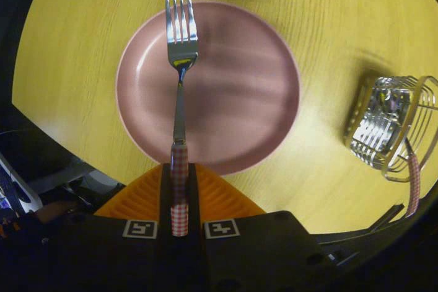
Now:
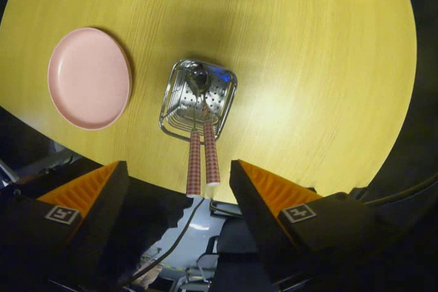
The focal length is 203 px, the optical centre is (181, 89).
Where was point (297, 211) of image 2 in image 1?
on the gripper
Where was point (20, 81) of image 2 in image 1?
[54, 83]
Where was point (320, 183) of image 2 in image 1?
out of view
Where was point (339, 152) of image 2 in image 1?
out of view
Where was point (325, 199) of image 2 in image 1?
on the gripper
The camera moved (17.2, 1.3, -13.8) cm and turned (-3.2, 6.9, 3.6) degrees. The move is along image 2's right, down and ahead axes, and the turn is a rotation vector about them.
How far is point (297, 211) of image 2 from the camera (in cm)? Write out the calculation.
Same point in image 1: it moves with the camera, so can't triangulate
Depth by eye ≈ 6.5 cm
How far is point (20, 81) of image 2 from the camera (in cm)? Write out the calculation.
Same point in image 1: (54, 83)
Lens distortion: too large to triangulate
Depth by eye ≈ 44.1 cm
